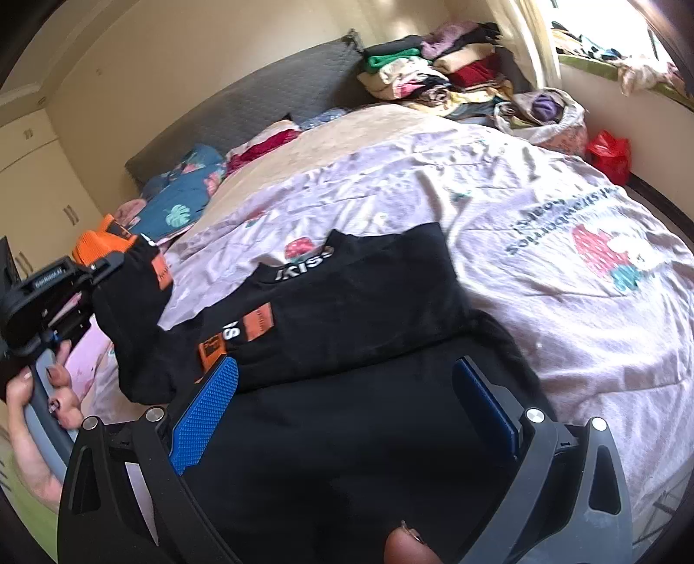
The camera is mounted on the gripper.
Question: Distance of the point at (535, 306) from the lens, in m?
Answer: 0.206 m

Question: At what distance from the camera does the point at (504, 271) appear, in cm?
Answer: 25.5 cm

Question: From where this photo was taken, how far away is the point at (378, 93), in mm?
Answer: 1447 mm

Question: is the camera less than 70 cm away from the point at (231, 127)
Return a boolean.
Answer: false

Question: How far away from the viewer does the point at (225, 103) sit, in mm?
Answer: 1528 mm

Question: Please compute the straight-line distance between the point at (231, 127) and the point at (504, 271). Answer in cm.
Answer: 207.2 cm

